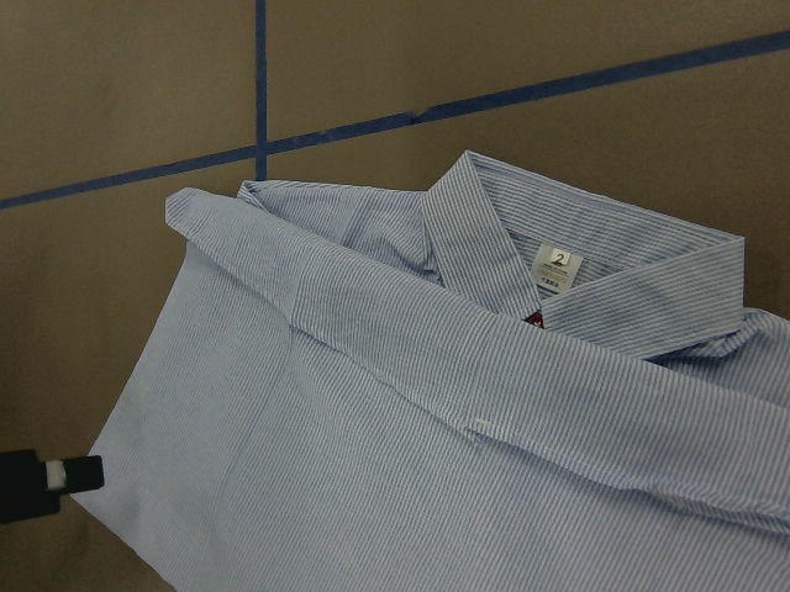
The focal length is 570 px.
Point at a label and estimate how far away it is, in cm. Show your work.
Position in the image: (556, 265)
Opposite edges: (535, 260), (574, 277)
Span in pixels = sqrt((574 - 535)**2 + (277 - 260)**2) = 43 px
Physical span ~ 2.4 cm
Depth = focal length * physical span / span in pixels = 570 * 2.4 / 43 = 31.8 cm
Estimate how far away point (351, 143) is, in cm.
39.8
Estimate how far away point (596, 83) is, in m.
0.336
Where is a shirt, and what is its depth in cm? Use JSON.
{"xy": [330, 424], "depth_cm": 37.4}
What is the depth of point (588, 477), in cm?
30.0
